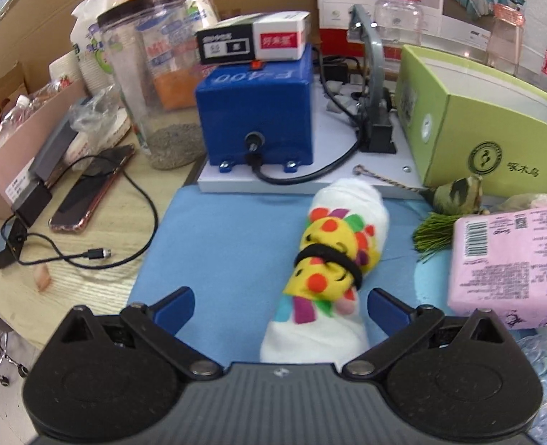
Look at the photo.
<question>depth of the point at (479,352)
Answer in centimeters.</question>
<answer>5.1 cm</answer>
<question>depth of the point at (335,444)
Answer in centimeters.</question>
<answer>3.5 cm</answer>
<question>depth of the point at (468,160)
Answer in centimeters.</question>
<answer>17.0 cm</answer>
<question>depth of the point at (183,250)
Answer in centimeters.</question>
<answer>20.1 cm</answer>
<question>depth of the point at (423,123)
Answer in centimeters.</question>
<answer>19.1 cm</answer>
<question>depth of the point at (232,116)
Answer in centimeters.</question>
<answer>20.2 cm</answer>
